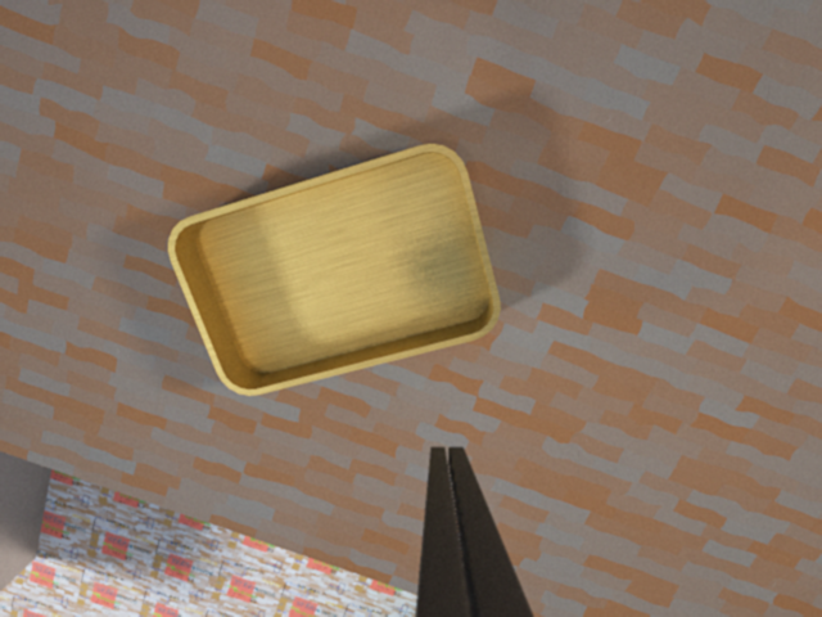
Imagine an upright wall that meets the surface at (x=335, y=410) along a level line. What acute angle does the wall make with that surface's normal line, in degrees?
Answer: 0
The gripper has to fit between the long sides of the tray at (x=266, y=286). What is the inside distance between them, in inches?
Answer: 3.2
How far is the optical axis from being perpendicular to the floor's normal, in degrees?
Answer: 74
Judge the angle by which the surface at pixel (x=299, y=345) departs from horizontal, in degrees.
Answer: 0
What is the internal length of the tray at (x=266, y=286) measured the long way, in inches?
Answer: 5.1
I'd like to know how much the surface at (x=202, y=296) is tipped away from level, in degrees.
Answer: 90
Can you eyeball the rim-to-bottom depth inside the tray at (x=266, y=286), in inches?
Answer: 0.8
